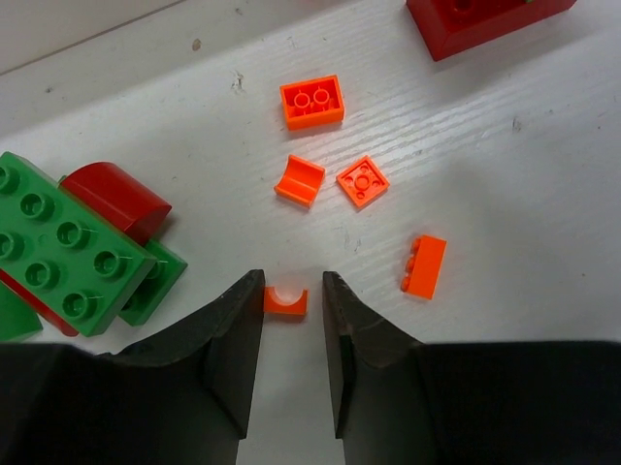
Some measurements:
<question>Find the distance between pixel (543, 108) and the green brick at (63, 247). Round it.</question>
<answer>0.19 metres</answer>
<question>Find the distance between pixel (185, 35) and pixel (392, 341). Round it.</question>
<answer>0.16 metres</answer>
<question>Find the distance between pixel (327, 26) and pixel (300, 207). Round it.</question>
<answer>0.08 metres</answer>
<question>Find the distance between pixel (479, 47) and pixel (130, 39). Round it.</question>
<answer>0.16 metres</answer>
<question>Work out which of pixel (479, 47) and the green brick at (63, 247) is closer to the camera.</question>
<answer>the green brick at (63, 247)</answer>
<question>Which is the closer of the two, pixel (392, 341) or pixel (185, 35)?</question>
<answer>pixel (392, 341)</answer>
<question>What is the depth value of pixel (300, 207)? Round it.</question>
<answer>0.16 metres</answer>
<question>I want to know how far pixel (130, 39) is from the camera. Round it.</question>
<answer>0.17 metres</answer>
